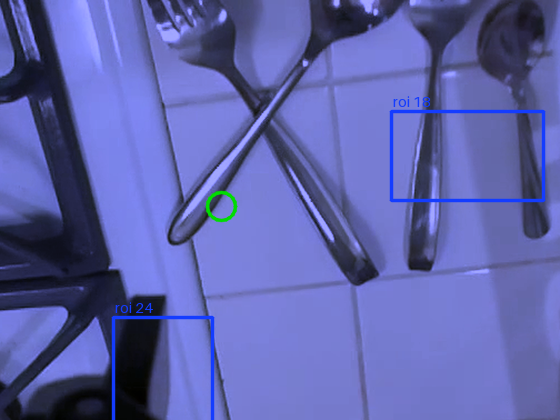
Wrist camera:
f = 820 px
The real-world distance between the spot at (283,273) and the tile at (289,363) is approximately 2.4 in.
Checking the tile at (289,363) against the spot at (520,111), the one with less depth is the spot at (520,111).
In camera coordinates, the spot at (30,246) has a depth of 16.3 in.
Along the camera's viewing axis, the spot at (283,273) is 17.3 in out.
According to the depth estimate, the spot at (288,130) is 15.7 in from the camera.
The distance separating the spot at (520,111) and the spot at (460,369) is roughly 6.2 in.
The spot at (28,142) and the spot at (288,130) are 5.7 in apart.
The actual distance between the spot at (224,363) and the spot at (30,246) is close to 5.2 in.
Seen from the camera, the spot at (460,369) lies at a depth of 18.6 in.
